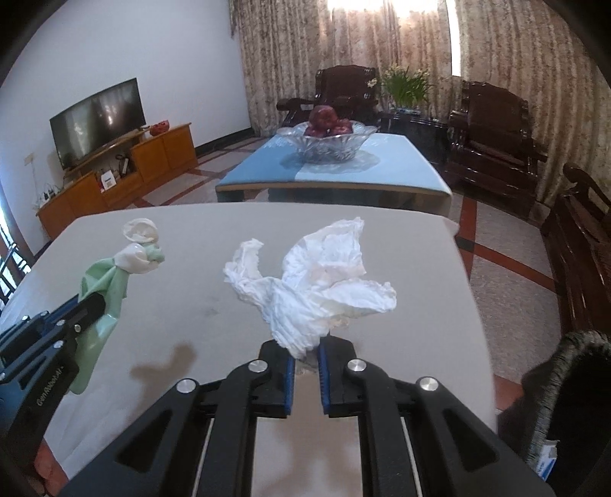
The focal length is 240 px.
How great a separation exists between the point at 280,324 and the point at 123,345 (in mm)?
270

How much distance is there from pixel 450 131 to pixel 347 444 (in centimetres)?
217.4

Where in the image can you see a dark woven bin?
(565, 397)

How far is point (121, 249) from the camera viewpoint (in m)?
0.391

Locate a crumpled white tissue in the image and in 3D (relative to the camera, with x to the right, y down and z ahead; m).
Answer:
(320, 282), at (0.007, 0.010, 0.108)

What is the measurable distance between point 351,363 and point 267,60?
12.700 ft

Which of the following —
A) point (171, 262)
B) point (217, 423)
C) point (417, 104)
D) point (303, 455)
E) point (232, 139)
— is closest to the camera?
point (217, 423)

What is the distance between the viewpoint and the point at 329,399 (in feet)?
0.215

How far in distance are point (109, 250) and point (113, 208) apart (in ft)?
7.582

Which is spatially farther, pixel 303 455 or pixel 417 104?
pixel 417 104

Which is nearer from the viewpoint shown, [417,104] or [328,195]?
[328,195]

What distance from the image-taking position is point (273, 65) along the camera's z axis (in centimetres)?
250.2

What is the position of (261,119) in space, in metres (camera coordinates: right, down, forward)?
(-0.731, -2.302, 3.293)

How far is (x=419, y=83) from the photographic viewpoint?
1385 mm

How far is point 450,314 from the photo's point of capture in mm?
223

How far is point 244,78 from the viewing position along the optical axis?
2886mm

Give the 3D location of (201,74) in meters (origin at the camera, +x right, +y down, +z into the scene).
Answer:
(-1.502, -2.659, 2.309)

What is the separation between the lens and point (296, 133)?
595 millimetres

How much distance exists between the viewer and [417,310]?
0.234m
